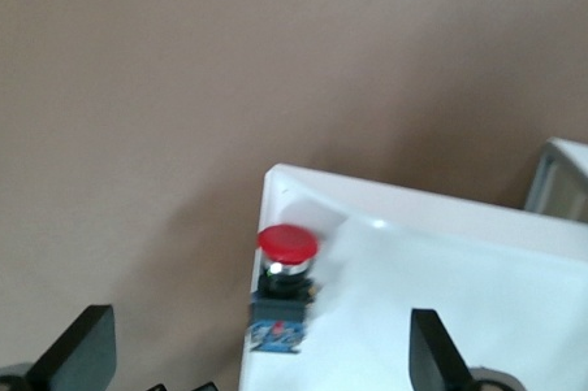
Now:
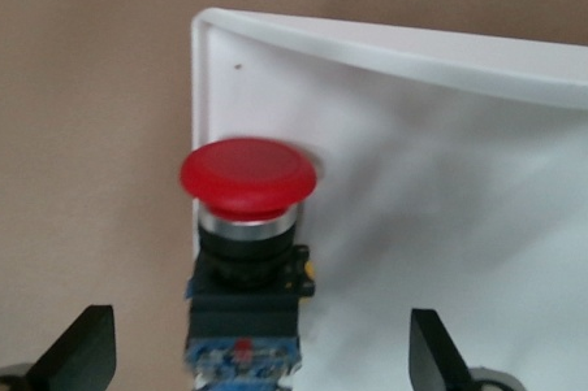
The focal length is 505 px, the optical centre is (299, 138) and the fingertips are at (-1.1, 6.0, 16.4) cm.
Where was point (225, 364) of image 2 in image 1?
[269, 334]
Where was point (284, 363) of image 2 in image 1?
[297, 336]
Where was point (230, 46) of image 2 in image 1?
[283, 181]
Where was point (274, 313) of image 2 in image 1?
[294, 311]
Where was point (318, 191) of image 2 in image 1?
[319, 252]
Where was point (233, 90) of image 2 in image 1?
[282, 201]
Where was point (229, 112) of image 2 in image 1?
[279, 211]
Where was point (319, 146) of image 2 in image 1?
[321, 230]
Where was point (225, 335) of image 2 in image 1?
[270, 319]
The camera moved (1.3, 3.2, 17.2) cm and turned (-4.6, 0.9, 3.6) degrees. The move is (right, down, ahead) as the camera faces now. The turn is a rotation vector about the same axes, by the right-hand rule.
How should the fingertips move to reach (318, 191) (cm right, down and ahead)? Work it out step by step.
Match in image 1: (319, 252)
Lens distortion: small, but the parallax is too slight for a reliable depth
Depth by eye ≈ 20.2 cm
Right of the camera = (x - centre x) · depth / focal length = (318 - 299) · 20.2 / 505 = 0.8 cm
Down from the camera = (y - centre y) · depth / focal length = (191 - 138) · 20.2 / 505 = 2.1 cm
Offset = (right, down, depth) - fingertips = (0.8, 2.1, 20.2) - (-1.1, 6.0, 16.4) = (1.9, -3.9, 3.8) cm
Would the fingertips close on that exact spot? no
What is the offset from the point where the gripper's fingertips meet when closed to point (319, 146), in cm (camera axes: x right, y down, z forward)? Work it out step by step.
Match in image 1: (321, 230)
Lens distortion: small
With the camera's turn undone = (321, 230) rotated by (4.6, -0.9, -3.6) degrees = (317, 187)
Shift in y = 187 - 146 = 41 px
Pixels from centre = 187 - 138 = 49 px
Depth = (focal length · move down - pixels from centre · move ahead) / shift = (505 · 3.2 - 49 · 17.2) / 41 = (1616 - 842.8) / 41 = 773.2 / 41 = 18.9 cm
Right of the camera = (x - centre x) · depth / focal length = (319 - 299) · 18.9 / 505 = 0.7 cm
Down from the camera = (y - centre y) · depth / focal length = (146 - 138) · 18.9 / 505 = 0.3 cm
Offset = (right, down, depth) - fingertips = (0.7, 0.3, 18.9) - (-1.1, 6.0, 16.4) = (1.8, -5.7, 2.5) cm
Would the fingertips close on that exact spot? no
